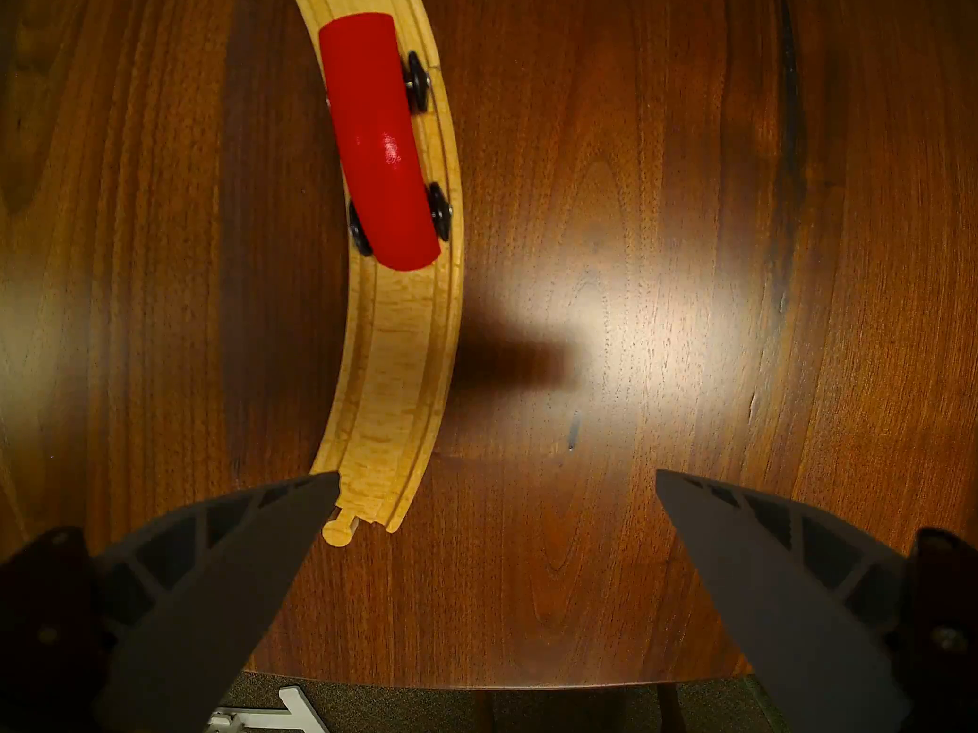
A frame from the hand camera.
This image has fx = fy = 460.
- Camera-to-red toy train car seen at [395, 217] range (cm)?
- Approximately 13.2 centimeters.
